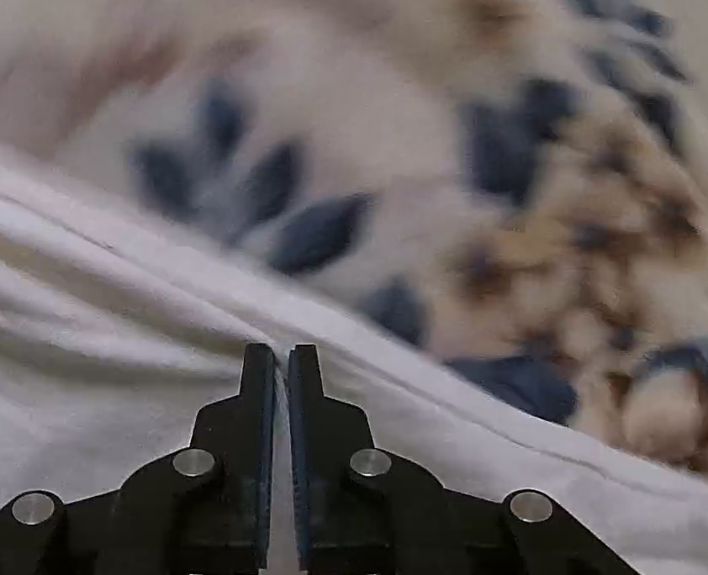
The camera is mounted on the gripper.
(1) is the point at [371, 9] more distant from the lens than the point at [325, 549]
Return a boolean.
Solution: True
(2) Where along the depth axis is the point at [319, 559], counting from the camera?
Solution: 6.0 centimeters.
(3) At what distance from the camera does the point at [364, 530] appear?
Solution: 6.3 centimeters.
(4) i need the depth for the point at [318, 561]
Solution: 6.0 centimeters.
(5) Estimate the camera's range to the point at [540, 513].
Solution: 6.4 centimeters.
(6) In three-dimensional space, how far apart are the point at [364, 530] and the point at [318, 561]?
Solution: 0.7 centimeters.
